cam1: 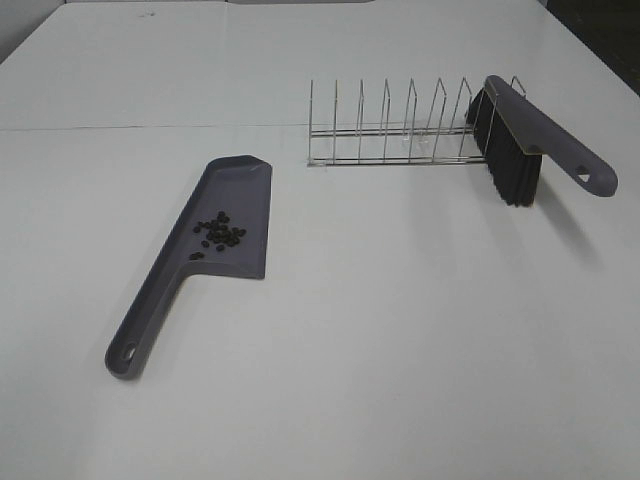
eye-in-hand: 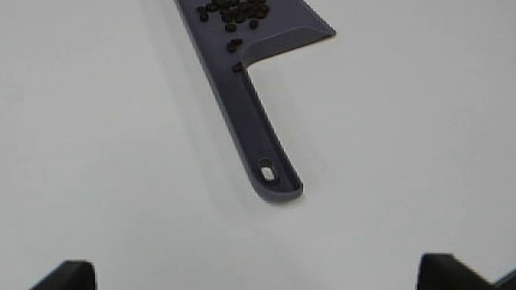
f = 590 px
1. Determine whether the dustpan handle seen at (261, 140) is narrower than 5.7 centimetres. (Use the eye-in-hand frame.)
yes
